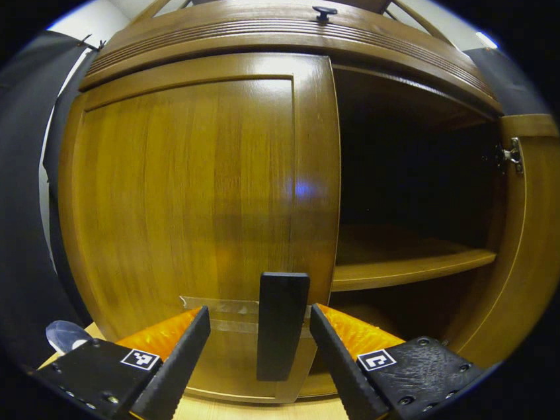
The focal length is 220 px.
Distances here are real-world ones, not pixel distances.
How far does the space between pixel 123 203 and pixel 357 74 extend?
231 millimetres

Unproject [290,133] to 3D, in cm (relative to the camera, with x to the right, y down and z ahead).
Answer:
(0.8, -5.8, 13.4)

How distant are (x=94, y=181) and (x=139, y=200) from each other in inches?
2.28

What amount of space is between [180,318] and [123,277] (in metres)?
0.09

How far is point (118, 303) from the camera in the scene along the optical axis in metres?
0.15

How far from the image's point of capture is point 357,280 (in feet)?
0.51

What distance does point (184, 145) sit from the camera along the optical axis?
133 millimetres

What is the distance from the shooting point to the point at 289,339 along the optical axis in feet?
0.43

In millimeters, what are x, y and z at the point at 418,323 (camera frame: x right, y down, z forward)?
(310, 277, 326)

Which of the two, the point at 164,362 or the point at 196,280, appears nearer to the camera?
the point at 164,362

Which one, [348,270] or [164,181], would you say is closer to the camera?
[164,181]

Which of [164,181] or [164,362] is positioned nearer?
[164,362]

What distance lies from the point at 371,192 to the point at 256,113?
14.97 inches

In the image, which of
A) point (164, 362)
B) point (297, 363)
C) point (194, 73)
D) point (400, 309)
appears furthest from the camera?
point (400, 309)

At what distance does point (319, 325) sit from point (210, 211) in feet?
0.38

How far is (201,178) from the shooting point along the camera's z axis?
0.14 metres

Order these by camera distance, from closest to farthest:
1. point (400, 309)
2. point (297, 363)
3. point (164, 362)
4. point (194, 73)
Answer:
point (164, 362) < point (194, 73) < point (297, 363) < point (400, 309)

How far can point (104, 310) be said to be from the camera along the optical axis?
0.514ft

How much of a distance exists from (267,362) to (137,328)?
15.2 centimetres

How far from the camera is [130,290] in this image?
0.15 meters

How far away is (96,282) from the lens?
0.489 feet

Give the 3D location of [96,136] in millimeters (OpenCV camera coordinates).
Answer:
(-161, -77, 124)

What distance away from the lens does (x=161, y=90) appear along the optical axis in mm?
121
